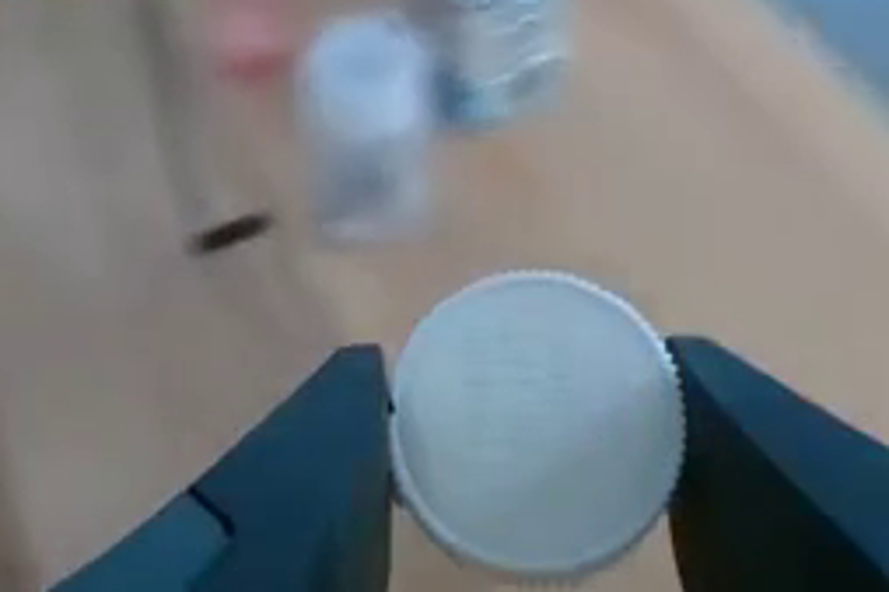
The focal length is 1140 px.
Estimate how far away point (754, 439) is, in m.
0.082
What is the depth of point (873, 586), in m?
0.063
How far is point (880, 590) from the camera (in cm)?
6.3
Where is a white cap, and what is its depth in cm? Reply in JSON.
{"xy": [533, 387], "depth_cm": 10.0}
